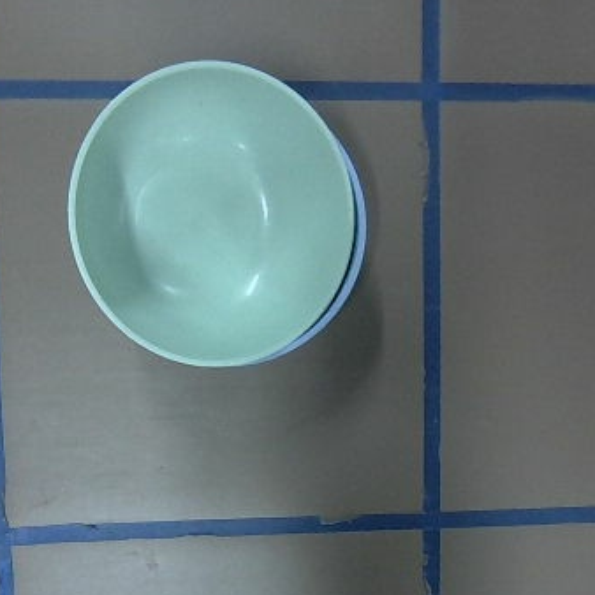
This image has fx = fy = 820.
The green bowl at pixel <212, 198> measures 136 millimetres across.
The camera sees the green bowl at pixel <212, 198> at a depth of 435 millimetres.
